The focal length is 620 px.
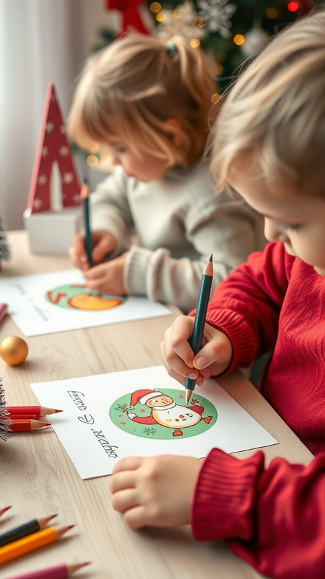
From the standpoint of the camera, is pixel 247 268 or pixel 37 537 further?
pixel 247 268

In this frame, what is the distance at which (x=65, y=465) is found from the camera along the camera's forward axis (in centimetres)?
59

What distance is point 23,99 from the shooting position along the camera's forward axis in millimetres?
2166

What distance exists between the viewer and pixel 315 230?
1.91 feet

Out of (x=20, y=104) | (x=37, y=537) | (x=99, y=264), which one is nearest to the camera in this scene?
(x=37, y=537)

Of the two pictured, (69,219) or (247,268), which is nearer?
(247,268)

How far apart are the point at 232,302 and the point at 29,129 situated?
158 cm

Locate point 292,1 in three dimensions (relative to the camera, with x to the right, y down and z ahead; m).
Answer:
(0.36, -0.81, 1.78)

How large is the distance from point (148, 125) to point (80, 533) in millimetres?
808

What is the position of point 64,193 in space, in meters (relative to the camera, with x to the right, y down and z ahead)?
(-0.20, -0.19, 1.25)

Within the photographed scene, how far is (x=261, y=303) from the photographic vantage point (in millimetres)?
883

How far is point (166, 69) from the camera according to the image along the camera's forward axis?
3.81 ft

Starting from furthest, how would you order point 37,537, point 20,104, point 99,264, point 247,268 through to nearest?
point 20,104 → point 99,264 → point 247,268 → point 37,537

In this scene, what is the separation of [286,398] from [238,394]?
0.30 feet

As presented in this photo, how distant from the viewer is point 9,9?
6.68ft

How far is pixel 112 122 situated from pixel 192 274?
33 cm

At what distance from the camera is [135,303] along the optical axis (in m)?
1.01

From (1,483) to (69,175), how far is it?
2.57 ft

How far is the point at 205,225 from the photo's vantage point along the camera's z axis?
1.17 metres

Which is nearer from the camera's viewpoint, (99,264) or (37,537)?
(37,537)

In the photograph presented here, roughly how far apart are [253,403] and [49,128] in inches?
28.9

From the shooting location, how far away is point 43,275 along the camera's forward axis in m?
1.09

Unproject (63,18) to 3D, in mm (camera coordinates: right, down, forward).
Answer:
(-338, -923, 2149)
